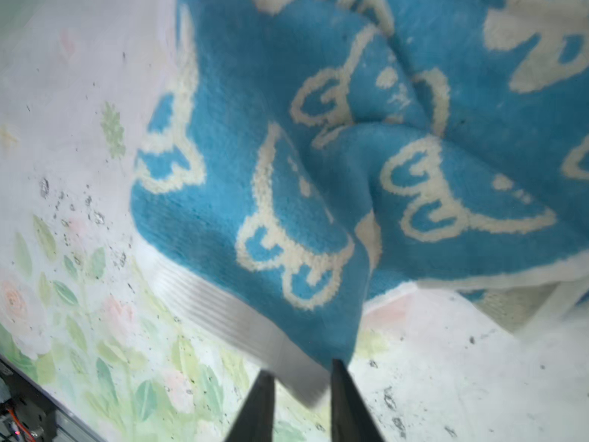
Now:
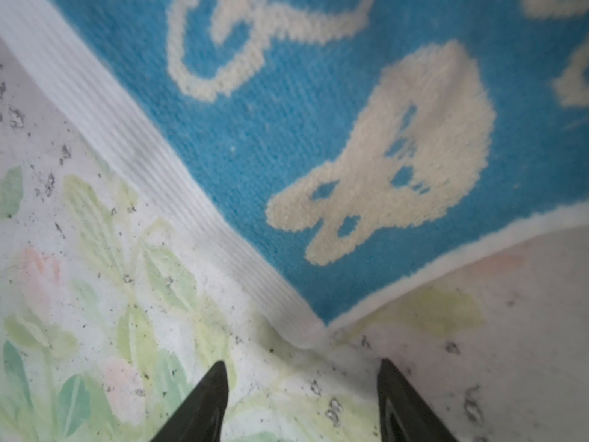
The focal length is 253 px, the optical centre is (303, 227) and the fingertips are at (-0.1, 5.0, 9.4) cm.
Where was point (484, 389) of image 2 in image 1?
[394, 389]
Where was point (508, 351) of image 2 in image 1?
[404, 366]
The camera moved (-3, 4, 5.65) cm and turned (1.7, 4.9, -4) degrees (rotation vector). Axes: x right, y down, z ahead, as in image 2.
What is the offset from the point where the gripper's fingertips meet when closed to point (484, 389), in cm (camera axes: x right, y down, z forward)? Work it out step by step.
In image 1: (394, 389)
Lens distortion: small
With the camera's turn undone = (394, 389) rotated by (-1.7, -4.9, 4) degrees = (360, 401)
Parallax in x = 360 - 484 = -124 px
Pixels from centre = 360 - 303 = 57 px
Depth = (focal length × move right - pixels from centre × move ahead) / parallax = (253 × (-3) - 57 × 5.65) / (-124) = (-759 - 322.05) / (-124) = -1081.05 / (-124) = 8.7 cm
Right of the camera ≈ 6.3 cm
Down from the camera ≈ 5.2 cm
From the fingertips = (right, down, depth) - fingertips = (6.3, 5.2, 8.7) - (-0.1, 5.0, 9.4) = (6.4, 0.2, -0.7) cm
Would closing now pinch that exact spot? no
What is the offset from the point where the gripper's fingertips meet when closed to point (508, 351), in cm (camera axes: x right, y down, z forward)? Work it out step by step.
In image 1: (404, 366)
Lens distortion: small
With the camera's turn undone = (404, 366) rotated by (-1.7, -4.9, 4) degrees = (371, 378)
Parallax in x = 371 - 508 = -137 px
Pixels from centre = 371 - 303 = 68 px
Depth = (focal length × move right - pixels from centre × move ahead) / parallax = (253 × (-3) - 68 × 5.65) / (-137) = (-759 - 384.2) / (-137) = -1143.2 / (-137) = 8.3 cm
Right of the camera ≈ 6.7 cm
Down from the camera ≈ 3.8 cm
From the fingertips = (right, down, depth) - fingertips = (6.7, 3.8, 8.3) - (-0.1, 5.0, 9.4) = (6.8, -1.2, -1.1) cm
Would closing now pinch that exact spot? no
